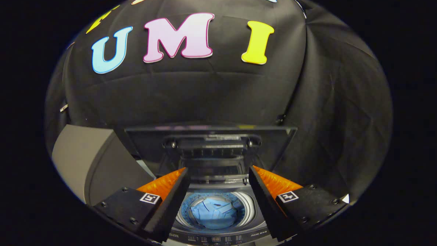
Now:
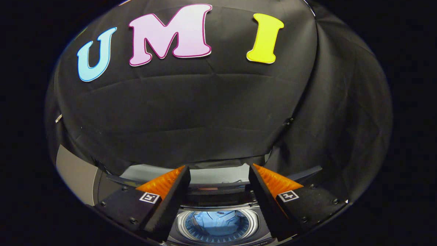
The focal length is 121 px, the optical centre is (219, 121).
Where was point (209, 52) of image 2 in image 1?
[211, 53]
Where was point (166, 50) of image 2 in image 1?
[176, 50]
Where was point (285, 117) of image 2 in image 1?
[278, 113]
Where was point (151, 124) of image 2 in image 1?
[156, 115]
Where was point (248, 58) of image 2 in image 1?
[243, 59]
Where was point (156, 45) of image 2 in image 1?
[167, 45]
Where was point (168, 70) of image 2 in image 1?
[175, 67]
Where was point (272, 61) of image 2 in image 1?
[264, 62]
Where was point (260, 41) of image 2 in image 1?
[253, 45]
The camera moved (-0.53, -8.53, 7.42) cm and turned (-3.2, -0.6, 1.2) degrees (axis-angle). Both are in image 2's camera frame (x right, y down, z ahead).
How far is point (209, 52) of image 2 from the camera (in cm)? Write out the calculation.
Same point in image 1: (211, 53)
Lens distortion: too large to triangulate
Estimated depth ≈ 39.2 cm
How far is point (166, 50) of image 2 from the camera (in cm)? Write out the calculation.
Same point in image 1: (176, 50)
Lens distortion: too large to triangulate
Estimated depth ≈ 35.0 cm
